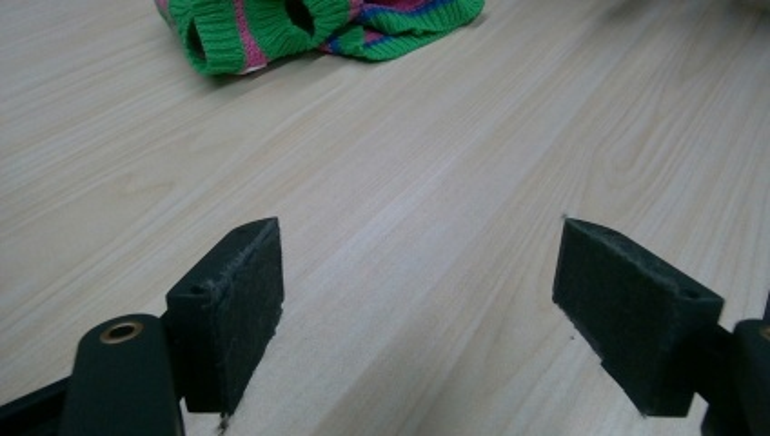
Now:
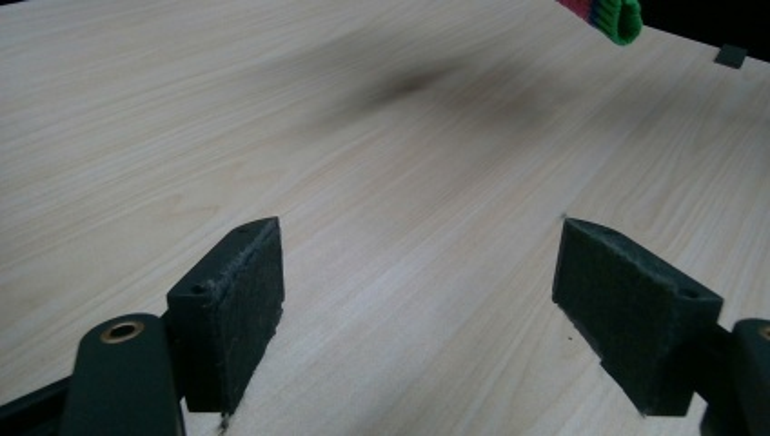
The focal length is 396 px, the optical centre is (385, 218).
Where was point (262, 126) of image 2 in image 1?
[217, 92]
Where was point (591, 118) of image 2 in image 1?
[569, 56]
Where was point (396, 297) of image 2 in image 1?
[363, 262]
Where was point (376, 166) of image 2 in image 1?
[340, 125]
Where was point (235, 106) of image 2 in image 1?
[187, 72]
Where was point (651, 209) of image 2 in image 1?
[632, 148]
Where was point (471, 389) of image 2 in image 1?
[442, 351]
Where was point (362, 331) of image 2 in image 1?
[328, 300]
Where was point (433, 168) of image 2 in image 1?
[400, 122]
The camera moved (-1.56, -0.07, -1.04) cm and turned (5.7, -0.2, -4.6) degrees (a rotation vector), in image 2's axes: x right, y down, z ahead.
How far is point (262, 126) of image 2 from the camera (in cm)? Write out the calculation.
In image 1: (217, 92)
Lens distortion: small
Without the rotation = (217, 92) rotated by (-5.7, 0.2, 4.6) degrees = (232, 122)
Parallax in x = 232 - 262 = -30 px
Pixels from centre = 232 - 385 = -153 px
Depth = (focal length * move right - pixels from centre * move ahead) / parallax = (396 * (-1.56) - (-153) * (-1.04)) / (-30) = (-617.76 - 159.12) / (-30) = -776.88 / (-30) = 25.9 cm
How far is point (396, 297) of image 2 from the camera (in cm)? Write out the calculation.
In image 1: (363, 262)
Lens distortion: small
Without the rotation = (363, 262) rotated by (-5.7, 0.2, 4.6) degrees = (359, 301)
Parallax in x = 359 - 396 = -37 px
Pixels from centre = 359 - 385 = -26 px
Depth = (focal length * move right - pixels from centre * move ahead) / parallax = (396 * (-1.56) - (-26) * (-1.04)) / (-37) = (-617.76 - 27.04) / (-37) = -644.8 / (-37) = 17.4 cm
